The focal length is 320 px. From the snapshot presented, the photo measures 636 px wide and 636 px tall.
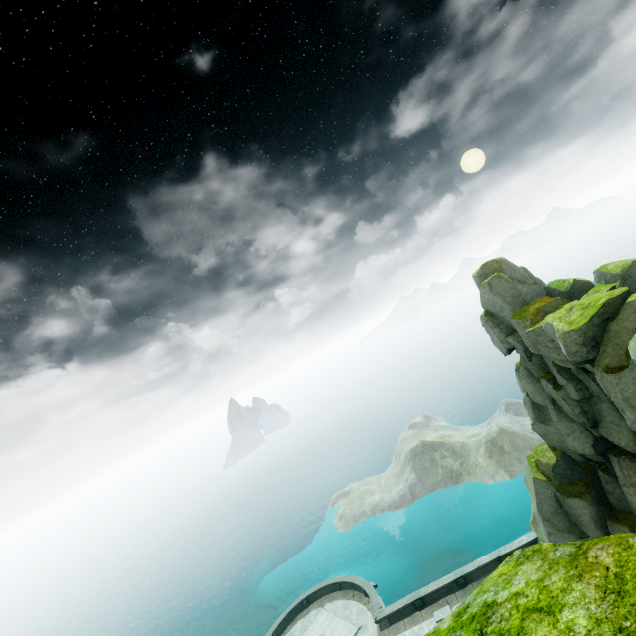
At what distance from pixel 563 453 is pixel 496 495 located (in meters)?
33.2

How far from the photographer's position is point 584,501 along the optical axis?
20.8 meters

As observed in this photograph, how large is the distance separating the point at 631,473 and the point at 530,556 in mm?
24998

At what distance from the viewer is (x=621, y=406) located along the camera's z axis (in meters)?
12.8

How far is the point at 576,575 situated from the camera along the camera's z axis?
1.36 meters

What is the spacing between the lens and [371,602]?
1100 inches

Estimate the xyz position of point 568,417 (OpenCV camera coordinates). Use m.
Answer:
(15.94, 6.35, 20.20)

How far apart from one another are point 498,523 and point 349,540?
26404 millimetres

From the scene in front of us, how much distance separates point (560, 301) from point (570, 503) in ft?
46.1

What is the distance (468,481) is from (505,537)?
1040cm

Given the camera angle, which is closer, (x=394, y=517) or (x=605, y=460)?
(x=605, y=460)

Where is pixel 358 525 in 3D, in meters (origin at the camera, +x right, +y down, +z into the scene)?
(7.66, 39.42, 60.50)

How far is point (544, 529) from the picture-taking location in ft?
73.8

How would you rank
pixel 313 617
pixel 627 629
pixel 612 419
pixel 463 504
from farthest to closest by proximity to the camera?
pixel 463 504 → pixel 313 617 → pixel 612 419 → pixel 627 629

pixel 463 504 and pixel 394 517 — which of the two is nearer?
pixel 463 504

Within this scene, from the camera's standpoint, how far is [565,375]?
1819 cm

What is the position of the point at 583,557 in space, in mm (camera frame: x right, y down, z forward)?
(1176, 1062, 1407)

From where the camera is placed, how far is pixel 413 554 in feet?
166

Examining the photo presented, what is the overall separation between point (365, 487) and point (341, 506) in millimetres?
6936

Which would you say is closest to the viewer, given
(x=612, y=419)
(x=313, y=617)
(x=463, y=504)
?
(x=612, y=419)

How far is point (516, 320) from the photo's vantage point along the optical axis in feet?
62.0

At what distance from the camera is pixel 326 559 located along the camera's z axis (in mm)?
58281

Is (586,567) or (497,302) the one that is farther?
(497,302)
